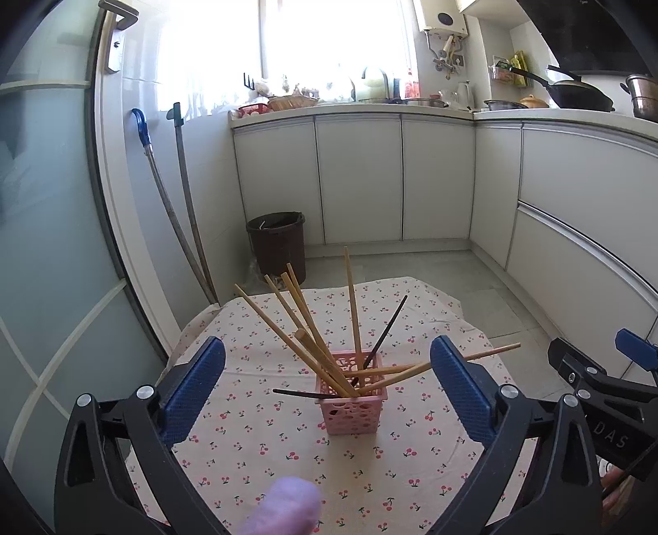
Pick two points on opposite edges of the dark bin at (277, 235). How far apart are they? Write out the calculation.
True size: about 21.6 cm
Edge pixels: (253, 248), (303, 247)
Apparent size = sqrt((303 - 253)^2 + (248 - 247)^2) = 50 px
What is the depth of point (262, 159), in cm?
110.1
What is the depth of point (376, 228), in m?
1.26
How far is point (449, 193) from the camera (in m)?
1.15
